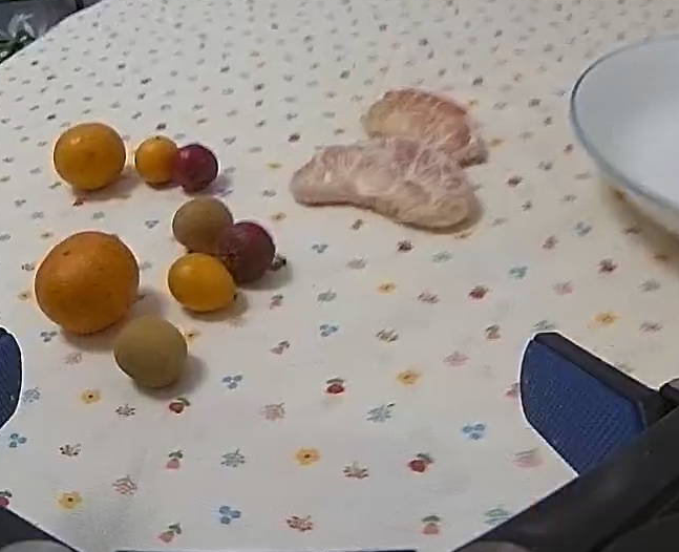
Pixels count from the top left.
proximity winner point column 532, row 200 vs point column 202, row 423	point column 202, row 423
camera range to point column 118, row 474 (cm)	25.8
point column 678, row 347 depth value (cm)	27.6
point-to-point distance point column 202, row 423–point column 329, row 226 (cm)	12.6
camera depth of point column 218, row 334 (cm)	31.1
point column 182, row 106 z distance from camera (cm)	48.9
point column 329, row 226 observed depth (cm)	36.5
